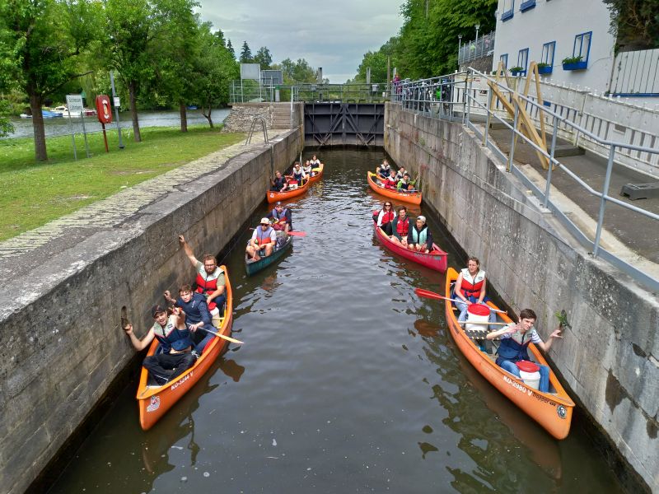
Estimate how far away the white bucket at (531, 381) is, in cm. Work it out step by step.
Opposite edges: (520, 379), (540, 379)
Actual span ≈ 27.0 cm
Span in pixels = 540 − 520 = 20 px
Focal length ≈ 470 px
Depth = focal length × actual span / span in pixels = 470 × 27.0 / 20 = 634.5 cm
